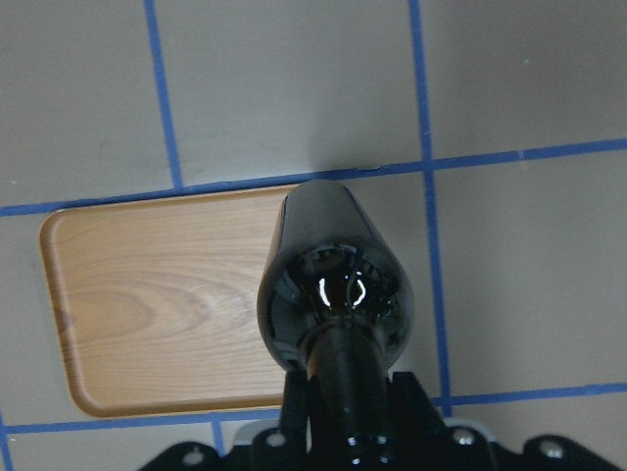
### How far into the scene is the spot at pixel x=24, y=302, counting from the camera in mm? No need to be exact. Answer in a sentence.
The spot at pixel x=24, y=302 sits about 480 mm away.

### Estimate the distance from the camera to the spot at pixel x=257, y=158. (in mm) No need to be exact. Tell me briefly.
About 447 mm.

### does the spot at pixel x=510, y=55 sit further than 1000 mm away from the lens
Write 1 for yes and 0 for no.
0

